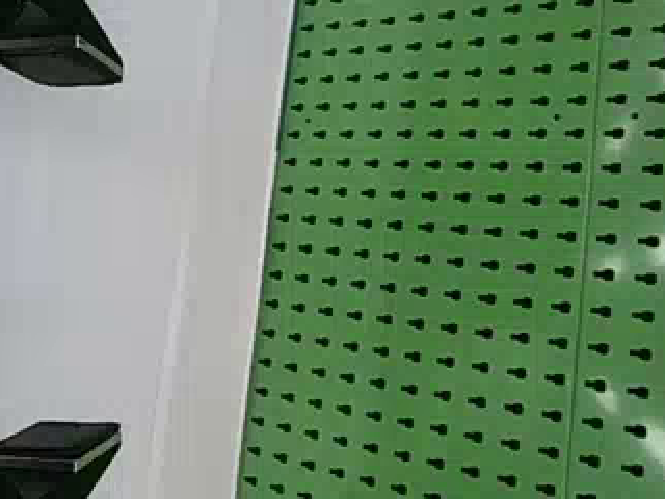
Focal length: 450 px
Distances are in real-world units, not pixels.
Straight-line distance, the spot at 312,129 to the spot at 269,271?
about 0.213 m

what is distance of the spot at 327,371 to the camera
about 0.608 m

Camera-wise, the spot at 312,129 or the spot at 487,208, which is closer?
the spot at 487,208

Work out how far the spot at 123,34 is from the camera's viewpoint.
about 0.433 m

Let me know the depth of the spot at 260,59.
about 0.614 m

Check whether the distance from the camera to the spot at 323,21 exceeds 1 m. (Y/N)
N

depth from camera for the spot at 269,271
about 0.656 m

